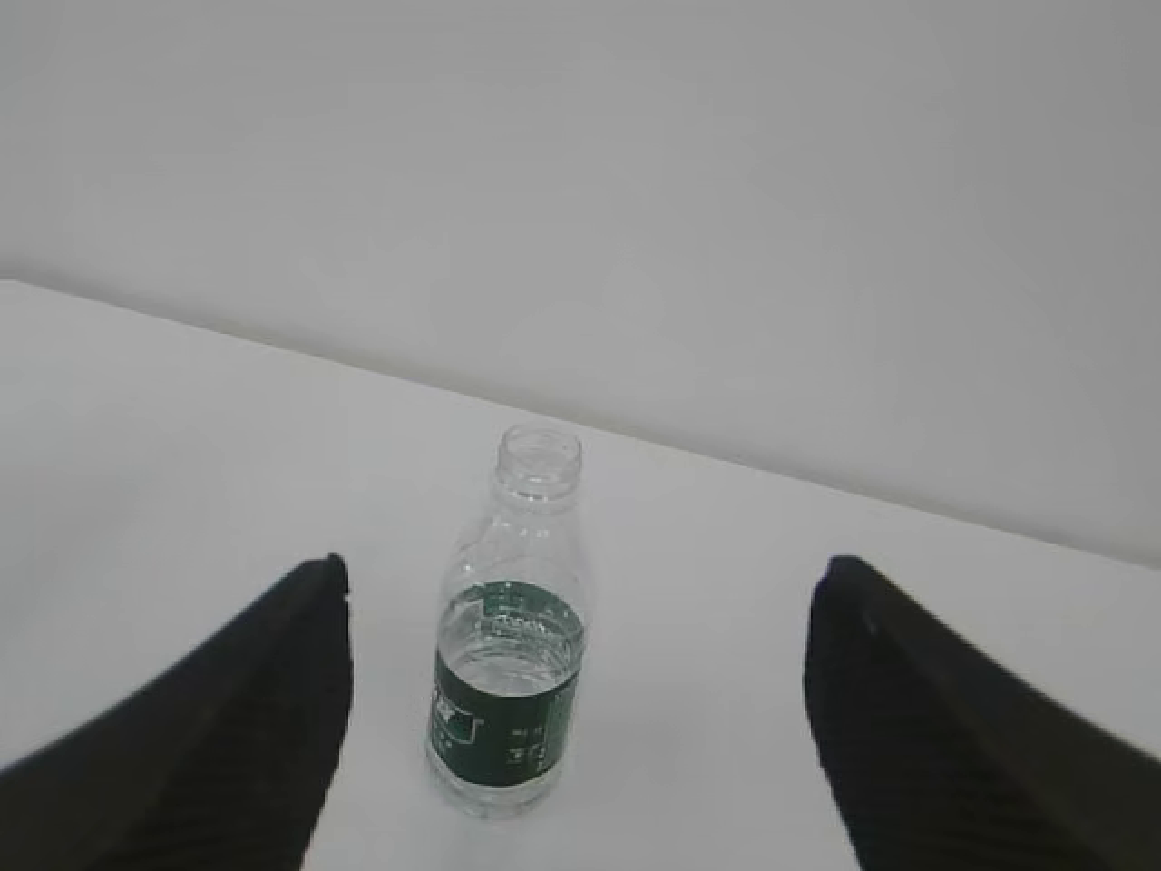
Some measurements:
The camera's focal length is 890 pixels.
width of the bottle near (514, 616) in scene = 5.4 cm
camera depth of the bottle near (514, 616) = 32.3 cm
